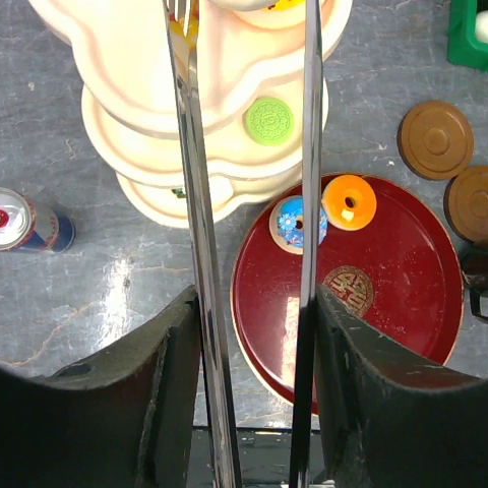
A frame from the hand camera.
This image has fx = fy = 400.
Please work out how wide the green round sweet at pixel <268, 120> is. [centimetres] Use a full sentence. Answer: The span of the green round sweet at pixel <268, 120> from edge to edge is 4.5 centimetres.
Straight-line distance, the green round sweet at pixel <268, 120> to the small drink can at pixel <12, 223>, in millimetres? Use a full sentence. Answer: From the green round sweet at pixel <268, 120> to the small drink can at pixel <12, 223> it is 233 millimetres.
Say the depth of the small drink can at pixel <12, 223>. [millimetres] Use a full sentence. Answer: In camera coordinates, the small drink can at pixel <12, 223> has a depth of 323 millimetres.
